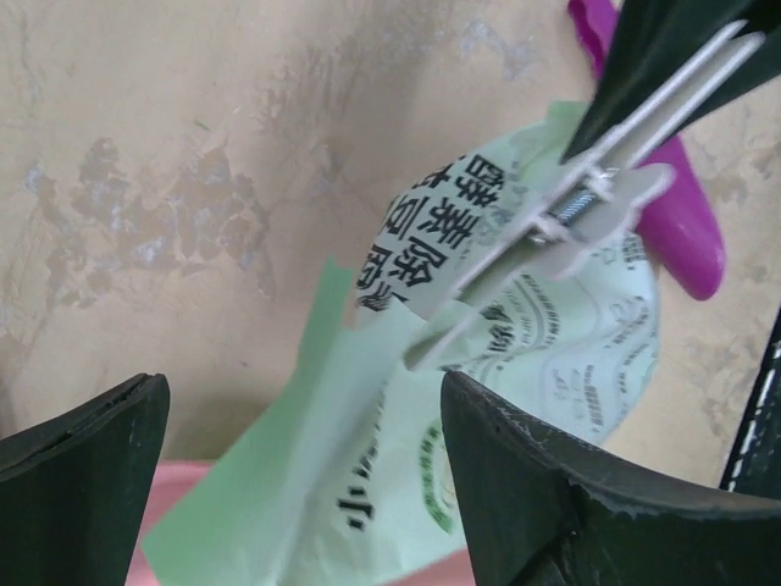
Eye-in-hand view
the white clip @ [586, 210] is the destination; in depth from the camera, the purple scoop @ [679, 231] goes closer
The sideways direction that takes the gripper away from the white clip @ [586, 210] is left.
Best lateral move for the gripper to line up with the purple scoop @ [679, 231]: right.
